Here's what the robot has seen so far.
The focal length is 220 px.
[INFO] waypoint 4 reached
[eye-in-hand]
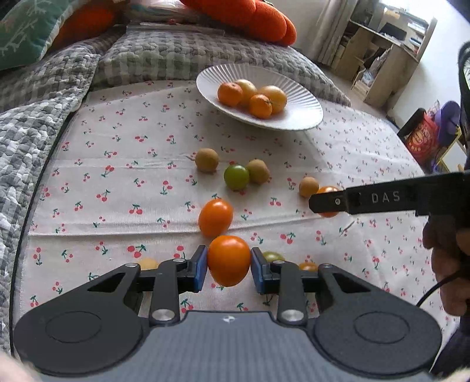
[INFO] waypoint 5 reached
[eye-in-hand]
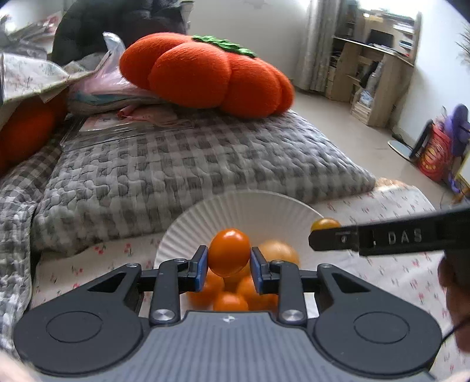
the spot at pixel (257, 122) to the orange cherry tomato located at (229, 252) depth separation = 23.5 cm
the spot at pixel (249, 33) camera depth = 163.0 cm
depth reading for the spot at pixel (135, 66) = 29.4 cm
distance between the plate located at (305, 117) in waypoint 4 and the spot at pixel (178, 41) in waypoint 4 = 29.0 cm
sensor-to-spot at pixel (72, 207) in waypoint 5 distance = 22.8 cm
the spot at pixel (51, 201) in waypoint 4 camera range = 18.8 cm
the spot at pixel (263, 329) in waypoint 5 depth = 5.4 cm
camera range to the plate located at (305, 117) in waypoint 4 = 31.6 cm
